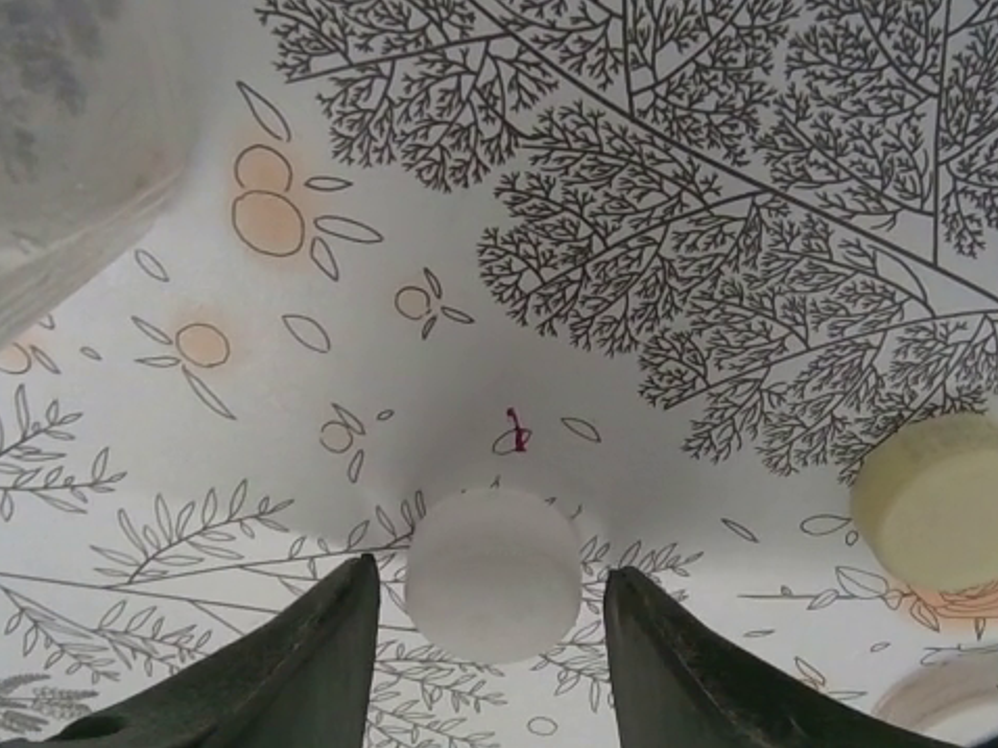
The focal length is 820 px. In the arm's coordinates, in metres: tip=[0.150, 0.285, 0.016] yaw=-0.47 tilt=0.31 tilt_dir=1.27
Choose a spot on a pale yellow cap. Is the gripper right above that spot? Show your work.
Pale yellow cap: pixel (951, 498)
Where the gripper would land: (489, 578)
Gap right in the image ≈ 0.075 m
Gap up in the image ≈ 0.021 m
Image right, in the arm's axes = (cos(yaw), sin(yaw)) = (cos(-0.47), sin(-0.47)) = (0.892, -0.453)
Image up, in the arm's axes = (-sin(yaw), cos(yaw)) = (0.453, 0.892)
Move = gap right * image right + gap up * image up = 0.075 * (0.892, -0.453) + 0.021 * (0.453, 0.892) = (0.076, -0.015) m
New position = tip + move = (0.150, 0.285) + (0.076, -0.015) = (0.226, 0.270) m
Length of the move = sqrt(0.076^2 + (-0.015)^2) = 0.077 m
Lined up (within 0.02 m)? 0.077 >= 0.02, so no
